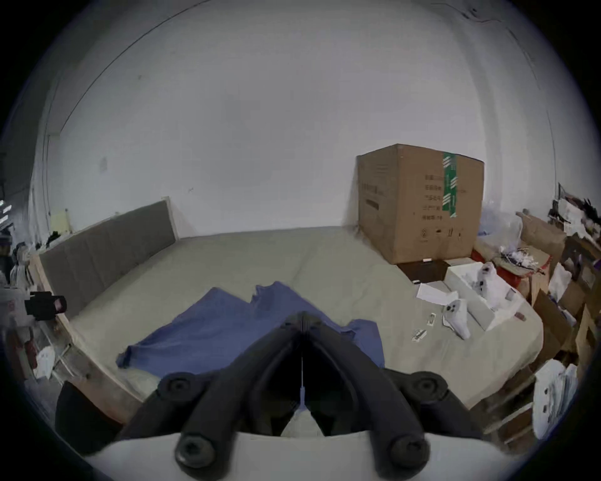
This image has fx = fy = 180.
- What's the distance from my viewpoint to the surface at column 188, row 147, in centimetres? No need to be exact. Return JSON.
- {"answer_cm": 108}
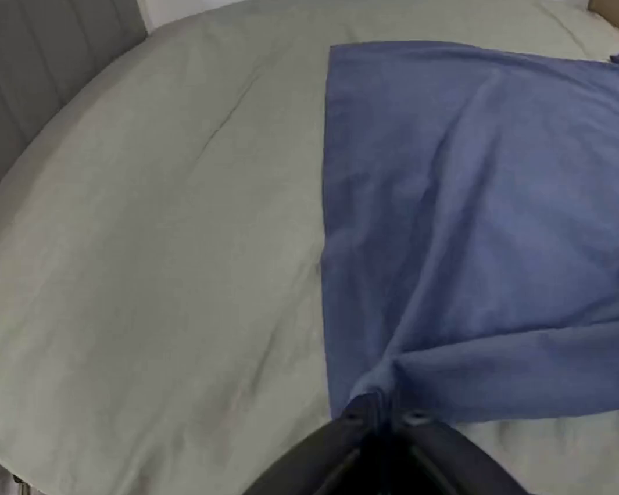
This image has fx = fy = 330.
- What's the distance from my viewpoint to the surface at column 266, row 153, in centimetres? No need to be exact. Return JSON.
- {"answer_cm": 27}
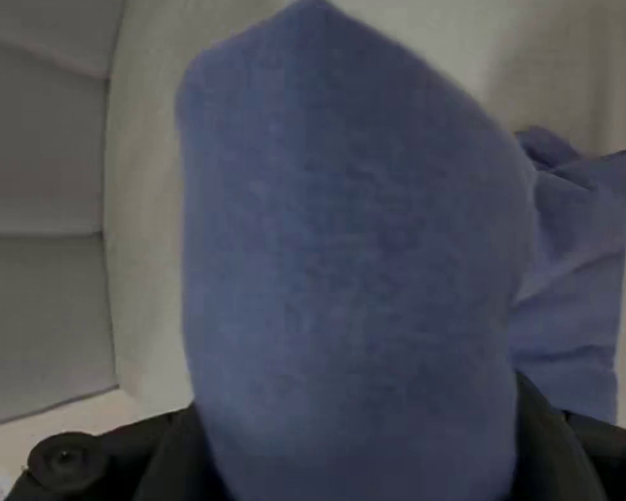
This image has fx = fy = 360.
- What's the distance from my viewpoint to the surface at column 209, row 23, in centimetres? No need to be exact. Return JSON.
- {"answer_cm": 24}
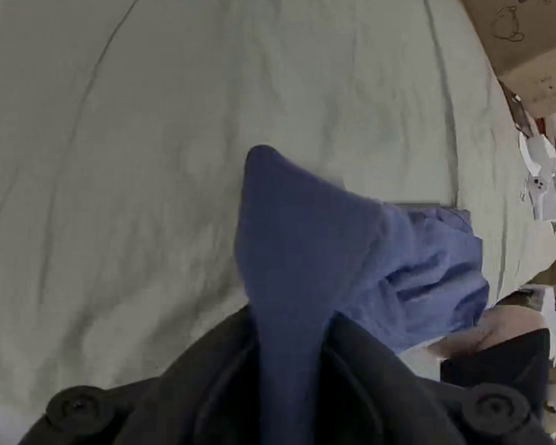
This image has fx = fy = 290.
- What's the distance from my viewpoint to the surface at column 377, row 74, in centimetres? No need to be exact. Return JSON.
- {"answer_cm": 33}
